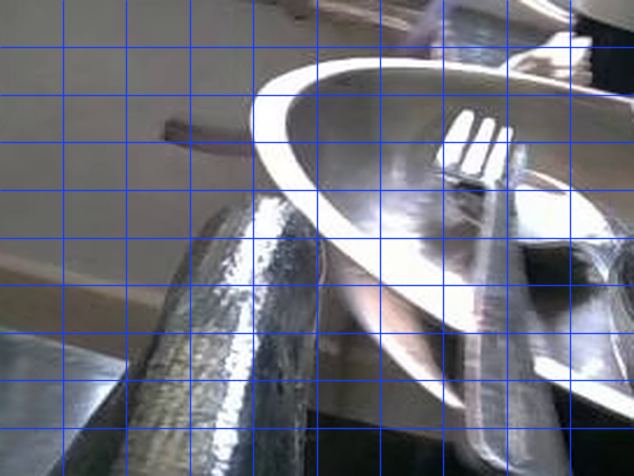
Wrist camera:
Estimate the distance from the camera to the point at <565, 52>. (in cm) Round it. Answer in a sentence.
Seen from the camera, the point at <565, 52> lies at a depth of 39 centimeters.
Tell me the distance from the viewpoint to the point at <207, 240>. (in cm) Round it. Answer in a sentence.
The point at <207, 240> is at a depth of 9 centimeters.
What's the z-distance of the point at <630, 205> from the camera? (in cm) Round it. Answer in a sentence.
From the lens, the point at <630, 205> is about 26 centimeters away.
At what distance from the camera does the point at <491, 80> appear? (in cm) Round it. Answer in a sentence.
The z-distance from the camera to the point at <491, 80> is 26 centimeters.
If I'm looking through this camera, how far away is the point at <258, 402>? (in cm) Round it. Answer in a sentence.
The point at <258, 402> appears at a camera distance of 7 centimeters.
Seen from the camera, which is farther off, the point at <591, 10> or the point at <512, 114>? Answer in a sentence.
Between the point at <591, 10> and the point at <512, 114>, the more distant from the lens is the point at <591, 10>.
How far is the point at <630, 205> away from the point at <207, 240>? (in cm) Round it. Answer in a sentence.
In the real scene, the point at <630, 205> and the point at <207, 240> are separated by 20 centimeters, point to point.
